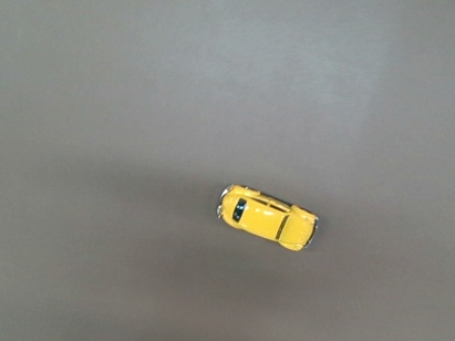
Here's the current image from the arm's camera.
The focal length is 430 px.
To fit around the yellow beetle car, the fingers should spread 2 inches.
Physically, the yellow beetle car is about 4 inches in length.
